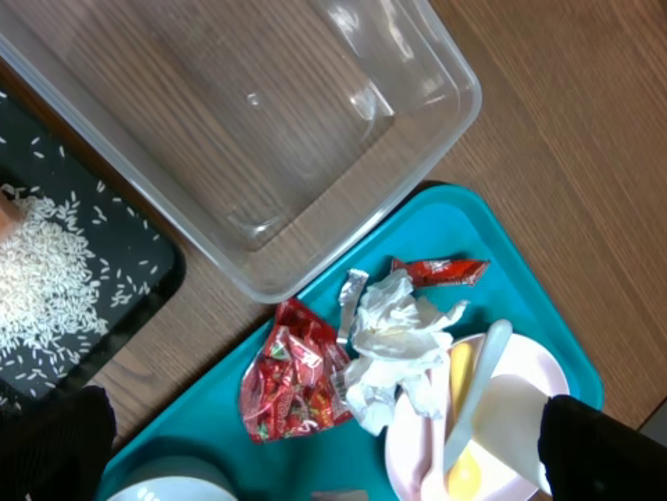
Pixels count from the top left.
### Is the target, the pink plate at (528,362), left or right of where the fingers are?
Right

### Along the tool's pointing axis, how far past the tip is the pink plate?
25.1 cm

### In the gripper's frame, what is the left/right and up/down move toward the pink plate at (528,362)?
18.2 cm right / 19.6 cm down

